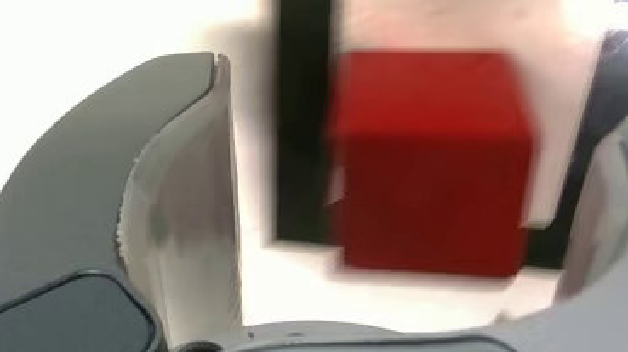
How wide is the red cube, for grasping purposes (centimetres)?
Close to 3.9 cm.
